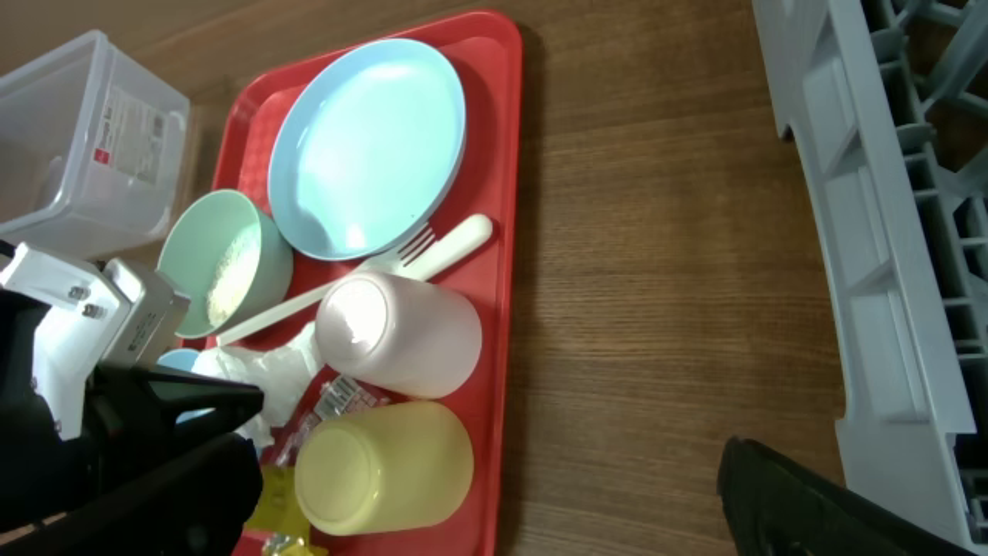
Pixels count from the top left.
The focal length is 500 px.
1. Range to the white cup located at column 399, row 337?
Around 0.255 m.
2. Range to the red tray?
Around 0.387 m.
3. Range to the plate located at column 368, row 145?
Around 0.406 m.
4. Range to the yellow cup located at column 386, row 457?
Around 0.242 m.
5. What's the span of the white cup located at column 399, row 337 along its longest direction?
Best guess, 0.100 m.
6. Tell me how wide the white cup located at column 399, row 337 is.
roughly 0.062 m
